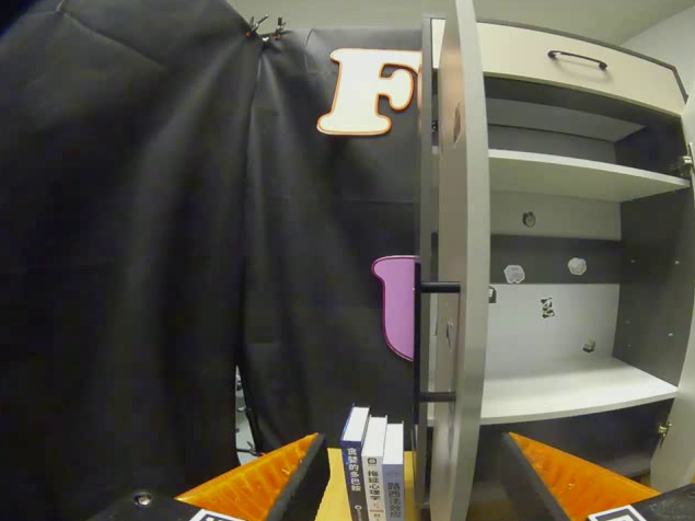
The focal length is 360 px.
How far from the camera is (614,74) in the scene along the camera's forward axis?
400 millimetres

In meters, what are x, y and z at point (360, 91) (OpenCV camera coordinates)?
(0.014, -0.476, 0.777)

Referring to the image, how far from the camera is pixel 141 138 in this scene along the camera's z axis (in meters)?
0.50

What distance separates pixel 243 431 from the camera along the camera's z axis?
30.31 inches

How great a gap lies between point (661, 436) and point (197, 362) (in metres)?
0.93

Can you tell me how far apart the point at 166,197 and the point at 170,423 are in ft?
1.52

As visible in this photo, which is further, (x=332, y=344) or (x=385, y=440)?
(x=332, y=344)

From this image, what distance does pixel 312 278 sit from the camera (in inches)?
31.71

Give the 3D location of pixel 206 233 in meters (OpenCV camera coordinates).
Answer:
(-0.289, -0.065, 0.672)

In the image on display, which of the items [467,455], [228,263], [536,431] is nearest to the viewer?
[467,455]

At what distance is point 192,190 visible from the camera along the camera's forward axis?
632mm

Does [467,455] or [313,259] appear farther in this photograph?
[313,259]

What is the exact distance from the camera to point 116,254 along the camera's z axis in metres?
0.48

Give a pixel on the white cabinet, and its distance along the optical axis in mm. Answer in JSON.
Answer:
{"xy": [566, 393], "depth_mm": 486}

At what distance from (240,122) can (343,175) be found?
29.6 cm

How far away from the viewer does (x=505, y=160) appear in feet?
1.56

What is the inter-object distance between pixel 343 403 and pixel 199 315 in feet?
1.39

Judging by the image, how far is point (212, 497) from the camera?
0.09 meters
